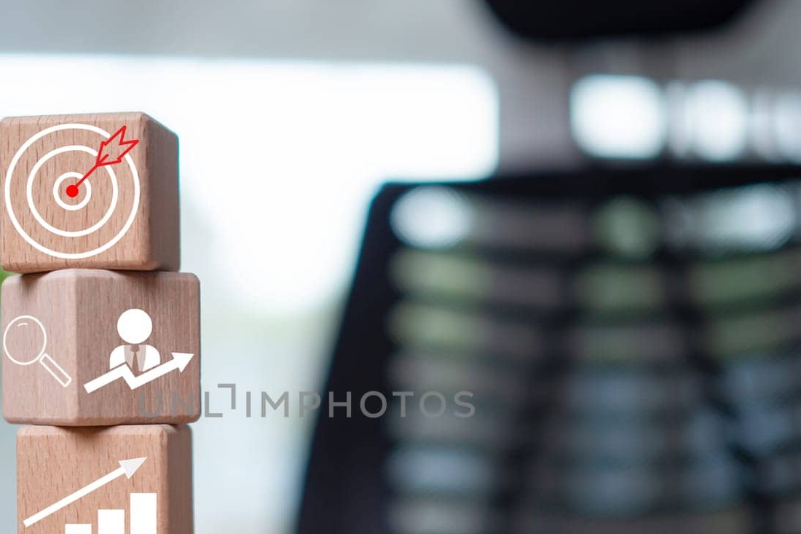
Input: Checking: how far is the stack of wooden cubes at pixel (100, 425) from my camera right now? I need it in m. A rough figure will do. Reply in plain English.
Output: Roughly 0.31 metres from the viewpoint.
Input: Determine whether the top wooden cube at pixel (88, 192) is located at a distance greater than 0.2 metres from the camera. (Y/N)
Output: Y.
Input: What depth would a depth sensor at the camera report for the wooden cube at pixel (100, 347)? I need it in m. A rough figure will do. Reply in plain English.
Output: 0.31 metres, roughly.
Input: Find the depth of the point at (55, 219). I need it in m. A rough figure will do. Reply in plain English.
Output: Close to 0.31 metres.
Input: What's the as-the-crow-flies distance from the point at (55, 219) to the wooden cube at pixel (100, 347)? I need it in m. A rough figure will do. Reply in plain English.
Output: Close to 0.03 metres.
Input: So how far away from us is the point at (59, 352) in this picture? I need it in m. A rough figure will do. Reply in plain English.
Output: I'd say 0.31 metres.
